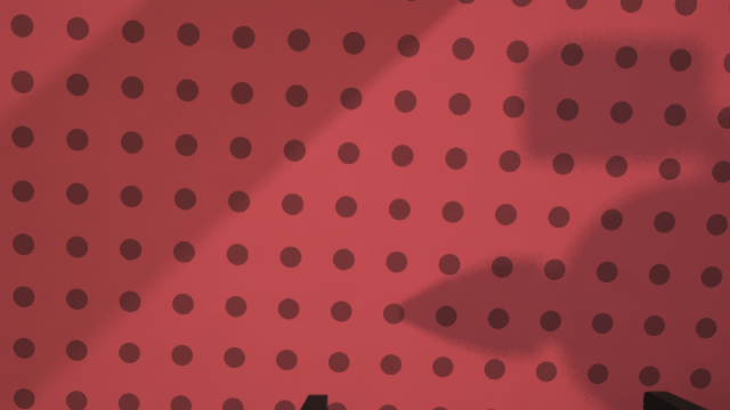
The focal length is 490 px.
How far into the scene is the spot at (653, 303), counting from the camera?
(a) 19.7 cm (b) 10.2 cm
(a)
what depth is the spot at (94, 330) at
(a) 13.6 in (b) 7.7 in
(b)
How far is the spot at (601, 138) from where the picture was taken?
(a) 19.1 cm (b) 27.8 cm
(a)
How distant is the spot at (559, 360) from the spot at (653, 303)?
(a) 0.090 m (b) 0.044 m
(b)
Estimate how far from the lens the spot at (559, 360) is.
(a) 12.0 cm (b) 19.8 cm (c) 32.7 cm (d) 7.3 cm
(b)
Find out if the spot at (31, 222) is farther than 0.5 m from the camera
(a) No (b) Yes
(a)
